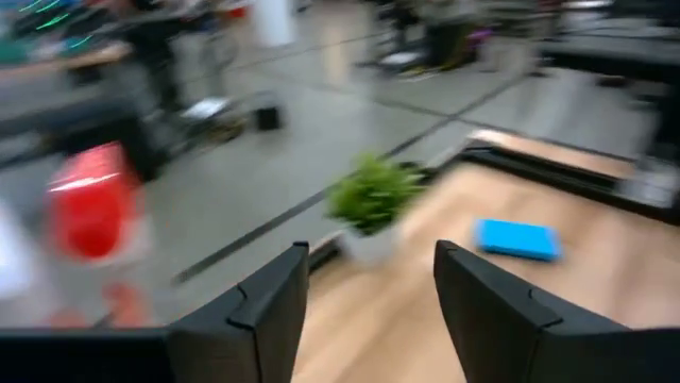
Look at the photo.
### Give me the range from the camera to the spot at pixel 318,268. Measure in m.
Close to 0.498 m.

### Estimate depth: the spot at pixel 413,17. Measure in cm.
I'd estimate 442.2 cm.

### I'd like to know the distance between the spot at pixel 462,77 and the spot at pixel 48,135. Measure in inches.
It's about 160.0 in.

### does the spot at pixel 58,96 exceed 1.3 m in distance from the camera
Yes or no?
yes

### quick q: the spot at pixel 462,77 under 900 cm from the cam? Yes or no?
yes

